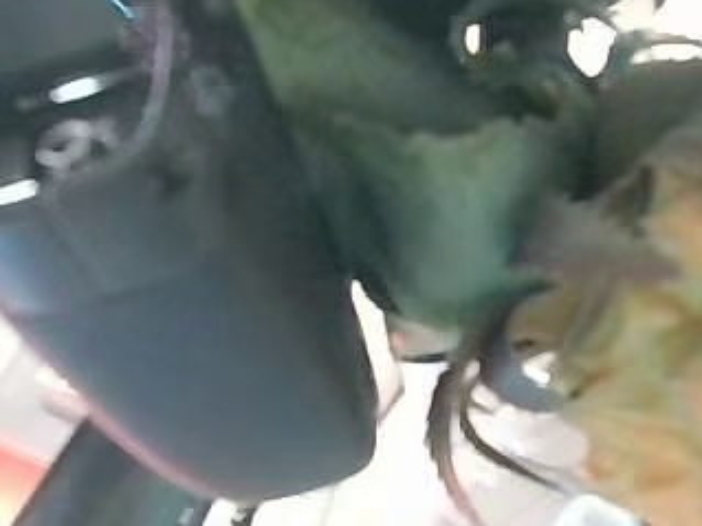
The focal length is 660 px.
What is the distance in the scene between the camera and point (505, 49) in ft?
0.272

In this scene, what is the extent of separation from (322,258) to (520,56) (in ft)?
0.121

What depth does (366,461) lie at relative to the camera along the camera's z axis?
92 millimetres

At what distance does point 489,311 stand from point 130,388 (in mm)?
44

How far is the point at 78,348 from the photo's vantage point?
0.214ft

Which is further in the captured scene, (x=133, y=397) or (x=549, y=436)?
(x=549, y=436)

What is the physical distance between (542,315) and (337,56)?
0.134 feet

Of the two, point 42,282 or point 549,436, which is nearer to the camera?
point 42,282

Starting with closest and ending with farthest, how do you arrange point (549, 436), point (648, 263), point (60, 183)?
point (60, 183) → point (648, 263) → point (549, 436)

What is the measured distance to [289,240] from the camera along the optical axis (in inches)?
2.74

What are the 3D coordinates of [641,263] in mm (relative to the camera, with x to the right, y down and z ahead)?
(33, 0, 76)

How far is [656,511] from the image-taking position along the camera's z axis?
84mm

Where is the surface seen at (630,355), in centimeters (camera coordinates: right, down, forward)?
(3.2, 1.1, 7.8)

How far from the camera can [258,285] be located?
2.64 inches

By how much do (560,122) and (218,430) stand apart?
5.6cm

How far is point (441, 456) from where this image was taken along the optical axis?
100 mm

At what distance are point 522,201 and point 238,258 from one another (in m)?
0.037

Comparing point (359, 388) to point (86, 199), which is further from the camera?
point (359, 388)

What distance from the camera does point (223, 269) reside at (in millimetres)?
64

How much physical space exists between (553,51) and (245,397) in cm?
5.8

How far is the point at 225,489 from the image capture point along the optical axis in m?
0.085

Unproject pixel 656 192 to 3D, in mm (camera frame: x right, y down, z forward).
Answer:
(35, -8, 77)

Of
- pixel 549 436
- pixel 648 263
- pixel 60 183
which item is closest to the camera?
pixel 60 183
